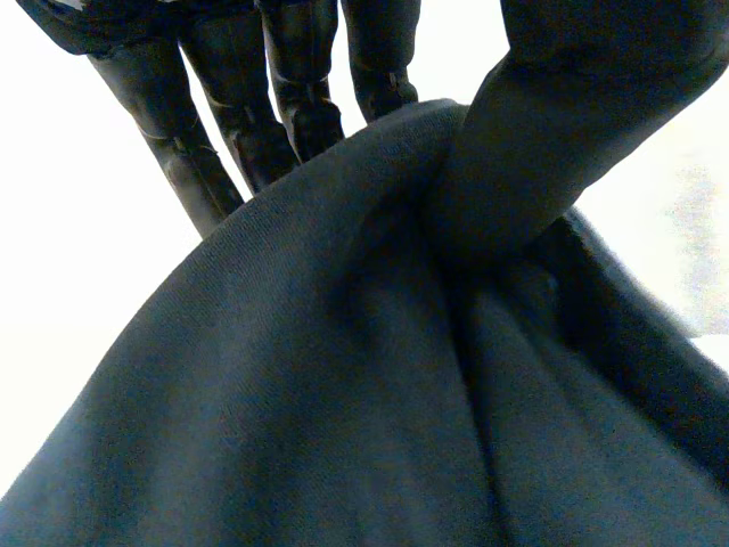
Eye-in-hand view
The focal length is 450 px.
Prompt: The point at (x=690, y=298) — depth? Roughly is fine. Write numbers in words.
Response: Nine hundred ninety-nine millimetres

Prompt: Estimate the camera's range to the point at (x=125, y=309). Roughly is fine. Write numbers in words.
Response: Five hundred fifty-three millimetres

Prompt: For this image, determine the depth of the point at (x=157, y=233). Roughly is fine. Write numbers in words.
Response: Five hundred seventy-eight millimetres

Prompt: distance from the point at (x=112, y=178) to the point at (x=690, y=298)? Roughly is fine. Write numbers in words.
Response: One thousand one hundred fifty-five millimetres

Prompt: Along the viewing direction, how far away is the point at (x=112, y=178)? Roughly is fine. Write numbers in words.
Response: Five hundred sixty-four millimetres

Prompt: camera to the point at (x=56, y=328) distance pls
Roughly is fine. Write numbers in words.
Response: Five hundred twenty-six millimetres

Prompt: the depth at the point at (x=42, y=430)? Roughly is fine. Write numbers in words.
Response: Five hundred nine millimetres

